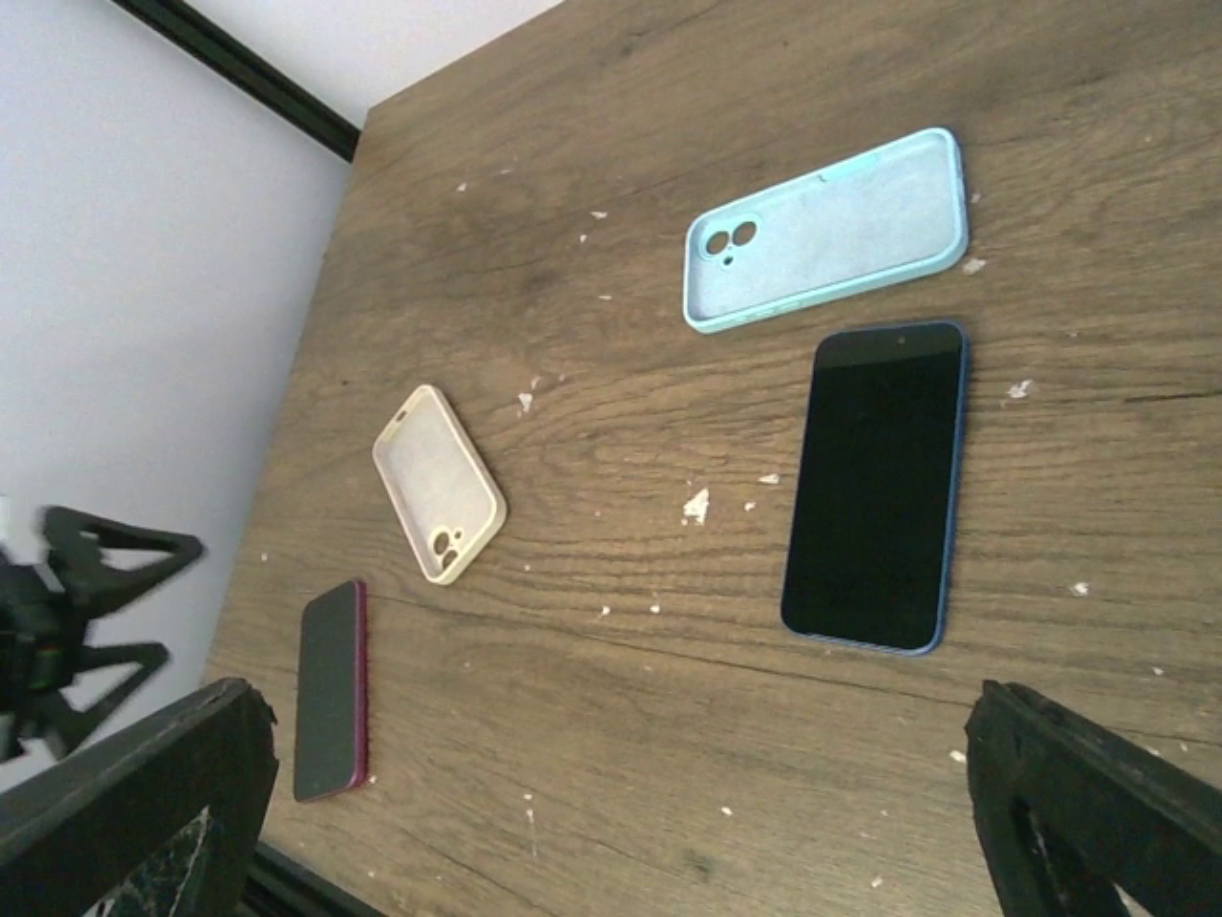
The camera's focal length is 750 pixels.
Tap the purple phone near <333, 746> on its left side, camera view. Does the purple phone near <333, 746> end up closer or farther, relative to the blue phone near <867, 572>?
closer
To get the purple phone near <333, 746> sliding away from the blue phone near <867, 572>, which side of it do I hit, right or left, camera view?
right
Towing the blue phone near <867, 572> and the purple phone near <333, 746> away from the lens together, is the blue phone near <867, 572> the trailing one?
yes
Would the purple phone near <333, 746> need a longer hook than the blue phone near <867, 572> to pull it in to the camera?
yes
